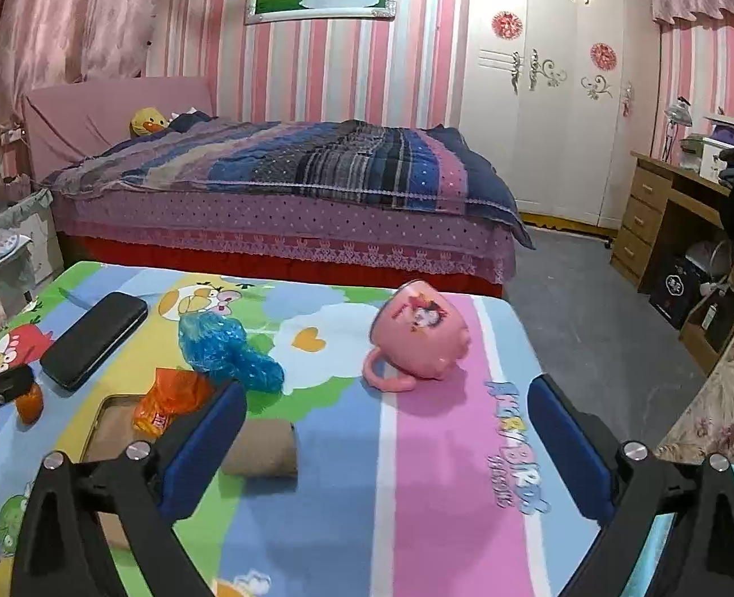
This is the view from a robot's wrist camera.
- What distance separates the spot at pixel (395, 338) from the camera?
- Roughly 11.8 in.
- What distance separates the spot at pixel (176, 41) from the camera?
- Roughly 80.0 in.
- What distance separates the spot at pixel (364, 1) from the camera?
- Roughly 82.4 in.
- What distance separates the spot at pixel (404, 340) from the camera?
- Roughly 11.6 in.
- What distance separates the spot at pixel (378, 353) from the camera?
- Roughly 12.6 in.
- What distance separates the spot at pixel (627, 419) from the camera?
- Roughly 32.4 in.
